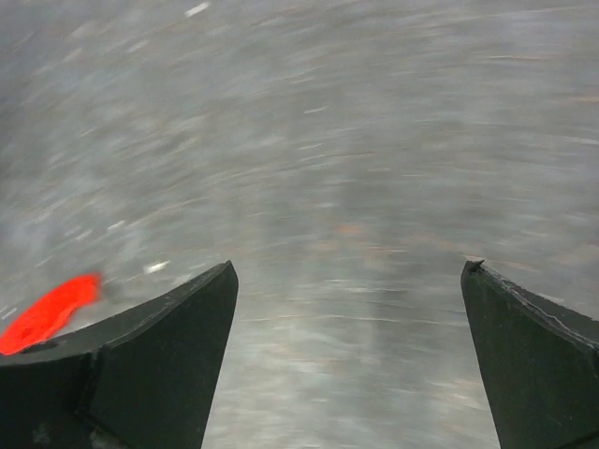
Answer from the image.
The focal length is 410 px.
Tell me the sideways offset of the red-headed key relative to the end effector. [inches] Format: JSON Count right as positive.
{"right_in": -8.5}
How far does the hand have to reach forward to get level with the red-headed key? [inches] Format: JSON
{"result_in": 1.7}
